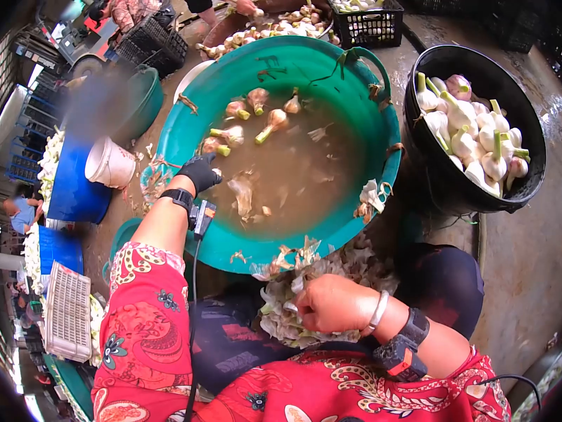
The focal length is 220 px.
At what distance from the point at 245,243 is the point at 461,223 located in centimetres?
69.0

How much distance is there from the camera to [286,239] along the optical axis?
0.436 metres

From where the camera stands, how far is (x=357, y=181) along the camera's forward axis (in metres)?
0.423

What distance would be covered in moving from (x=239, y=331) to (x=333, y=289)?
26.8 centimetres

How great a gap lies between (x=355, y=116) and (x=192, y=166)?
1.163 feet

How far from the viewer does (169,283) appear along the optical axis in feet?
0.703

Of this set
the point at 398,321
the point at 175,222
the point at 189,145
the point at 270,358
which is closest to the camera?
the point at 398,321

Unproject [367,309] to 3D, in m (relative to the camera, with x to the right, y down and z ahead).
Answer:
(0.093, 0.108, 0.204)

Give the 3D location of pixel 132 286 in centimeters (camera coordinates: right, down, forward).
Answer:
(-14.8, 7.6, 16.8)

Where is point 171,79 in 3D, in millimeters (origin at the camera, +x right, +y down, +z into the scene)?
(-727, -852, 1091)

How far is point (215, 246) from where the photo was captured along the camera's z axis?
18.76 inches

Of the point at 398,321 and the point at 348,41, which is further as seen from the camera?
the point at 348,41

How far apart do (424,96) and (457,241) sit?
1.641 ft

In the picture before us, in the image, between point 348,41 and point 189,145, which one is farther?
point 348,41

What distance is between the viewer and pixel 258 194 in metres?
0.484

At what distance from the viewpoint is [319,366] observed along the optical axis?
220mm

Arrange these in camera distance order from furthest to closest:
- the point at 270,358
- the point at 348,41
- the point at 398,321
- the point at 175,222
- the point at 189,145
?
the point at 348,41 → the point at 189,145 → the point at 270,358 → the point at 175,222 → the point at 398,321

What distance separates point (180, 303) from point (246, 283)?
17.96 inches

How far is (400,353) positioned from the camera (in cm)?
14.7

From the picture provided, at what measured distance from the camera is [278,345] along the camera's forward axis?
16.30 inches

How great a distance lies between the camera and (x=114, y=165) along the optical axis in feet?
2.878

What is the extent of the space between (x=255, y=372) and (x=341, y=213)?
32.5 centimetres
